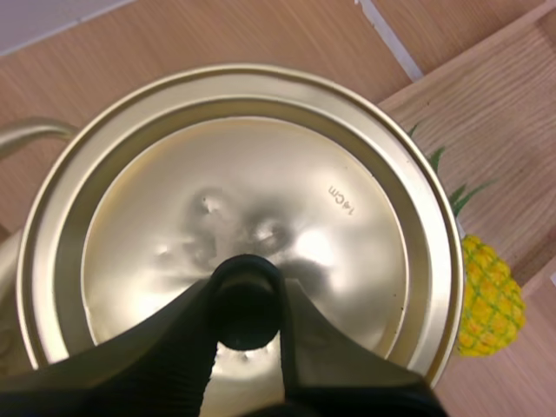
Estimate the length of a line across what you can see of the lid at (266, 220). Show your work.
Physical size ≈ 16.3 cm
Edge pixels: (33, 211), (454, 228)
Apparent size = √((454 - 33)² + (228 - 211)²) = 421 px
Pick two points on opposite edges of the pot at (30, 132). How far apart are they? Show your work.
Physical size ≈ 16.4 cm
Edge pixels: (31, 211), (457, 229)
Apparent size = √((457 - 31)² + (229 - 211)²) = 426 px
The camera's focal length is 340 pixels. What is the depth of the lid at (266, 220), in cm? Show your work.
Depth = focal length × physical size / apparent size = 340 × 16.3 / 421 = 13.2 cm
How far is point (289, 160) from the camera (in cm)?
14.0
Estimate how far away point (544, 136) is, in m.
0.263
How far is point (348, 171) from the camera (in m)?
0.142
